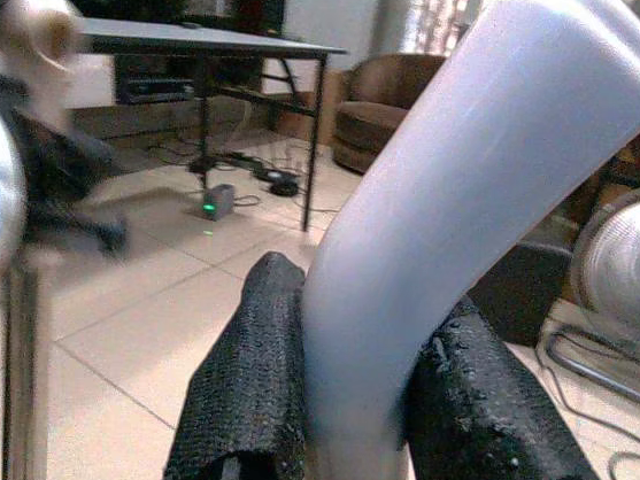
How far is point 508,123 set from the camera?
5.8 centimetres

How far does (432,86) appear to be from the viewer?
67 millimetres

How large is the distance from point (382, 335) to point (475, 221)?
2.0cm

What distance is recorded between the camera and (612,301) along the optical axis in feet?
3.635

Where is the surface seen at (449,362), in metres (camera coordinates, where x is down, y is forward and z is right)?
(0.017, 0.064, 0.018)

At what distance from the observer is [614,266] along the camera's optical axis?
1096 millimetres

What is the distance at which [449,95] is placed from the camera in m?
0.062

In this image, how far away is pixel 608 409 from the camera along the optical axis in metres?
1.027

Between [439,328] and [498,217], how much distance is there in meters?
0.019

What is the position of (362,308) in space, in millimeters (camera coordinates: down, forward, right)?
(10, 66, 6)

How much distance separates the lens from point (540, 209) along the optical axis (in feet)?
0.207

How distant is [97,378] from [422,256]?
101.0 cm

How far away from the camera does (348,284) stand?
67 mm

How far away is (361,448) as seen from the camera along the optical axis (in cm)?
7.4

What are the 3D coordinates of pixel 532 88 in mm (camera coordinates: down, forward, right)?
(-18, 58, 26)

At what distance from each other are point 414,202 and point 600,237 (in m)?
1.247
